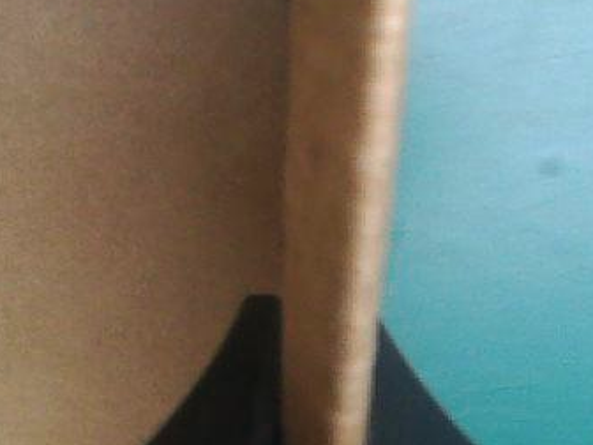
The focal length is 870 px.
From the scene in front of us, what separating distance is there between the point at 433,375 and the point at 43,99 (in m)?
0.111

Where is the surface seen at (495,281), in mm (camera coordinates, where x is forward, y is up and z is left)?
(207, -14, -46)

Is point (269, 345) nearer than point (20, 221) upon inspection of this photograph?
Yes

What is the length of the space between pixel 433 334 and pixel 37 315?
0.295 ft

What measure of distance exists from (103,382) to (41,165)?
51 mm

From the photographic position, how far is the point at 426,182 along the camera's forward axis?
0.198m

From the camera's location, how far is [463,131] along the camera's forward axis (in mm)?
194

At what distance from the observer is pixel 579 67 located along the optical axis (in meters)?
0.191

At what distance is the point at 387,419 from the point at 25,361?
0.125 meters

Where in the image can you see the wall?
[343,99]

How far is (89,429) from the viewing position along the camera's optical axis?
201mm

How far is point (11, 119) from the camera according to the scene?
0.561 feet

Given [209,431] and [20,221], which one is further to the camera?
[20,221]

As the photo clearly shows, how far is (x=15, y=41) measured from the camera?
6.48 inches

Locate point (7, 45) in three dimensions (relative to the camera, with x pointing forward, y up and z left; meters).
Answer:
(0.165, 0.034, 0.055)

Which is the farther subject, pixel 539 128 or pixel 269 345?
pixel 539 128

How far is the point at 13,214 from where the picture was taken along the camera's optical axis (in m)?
0.180

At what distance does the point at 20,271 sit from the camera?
0.185 meters
